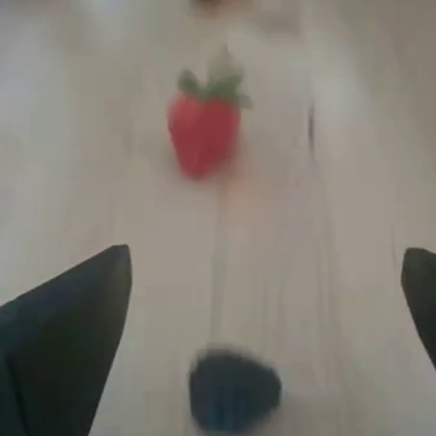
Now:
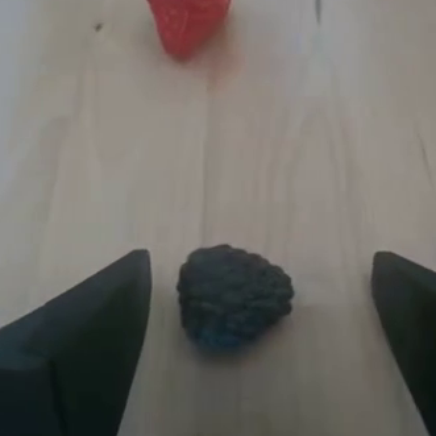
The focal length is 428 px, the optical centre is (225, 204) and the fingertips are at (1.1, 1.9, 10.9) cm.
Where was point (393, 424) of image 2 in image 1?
out of view
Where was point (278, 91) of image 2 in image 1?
[276, 208]
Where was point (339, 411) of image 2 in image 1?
out of view
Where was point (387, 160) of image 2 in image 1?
[364, 270]
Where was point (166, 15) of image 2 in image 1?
[183, 144]
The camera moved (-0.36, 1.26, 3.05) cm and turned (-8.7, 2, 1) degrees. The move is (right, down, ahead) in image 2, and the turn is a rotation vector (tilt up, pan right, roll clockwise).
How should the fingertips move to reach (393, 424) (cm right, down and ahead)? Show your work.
Match in image 1: out of view, so can't triangulate
Estimated depth ≈ 9.2 cm
Right of the camera = (x - centre x) × depth / focal length = (393 - 225) × 9.2 / 428 = 3.6 cm
Down from the camera = (y - centre y) × depth / focal length = (424 - 204) × 9.2 / 428 = 4.7 cm
Offset = (right, down, depth) - fingertips = (3.6, 4.7, 9.2) - (1.1, 1.9, 10.9) = (2.5, 2.8, -1.7) cm
Between the fingers? no
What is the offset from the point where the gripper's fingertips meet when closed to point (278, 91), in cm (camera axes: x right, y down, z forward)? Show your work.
Match in image 1: (276, 208)
Lens distortion: small
Corrected for the turn = (276, 208) rotated by (8.7, -2, -1) degrees = (261, 142)
Parallax in y = 142 - 91 = 51 px
Pixels from centre = 142 - 204 = -62 px
Depth = (focal length × move down - pixels from centre × move ahead) / parallax = (428 × 1.26 - (-62) × 3.05) / 51 = (539.28 - (-189.1)) / 51 = 728.38 / 51 = 14.3 cm
Right of the camera = (x - centre x) × depth / focal length = (278 - 225) × 14.3 / 428 = 1.8 cm
Down from the camera = (y - centre y) × depth / focal length = (91 - 204) × 14.3 / 428 = -3.8 cm
Offset = (right, down, depth) - fingertips = (1.8, -3.8, 14.3) - (1.1, 1.9, 10.9) = (0.7, -5.7, 3.4) cm
Between the fingers? no
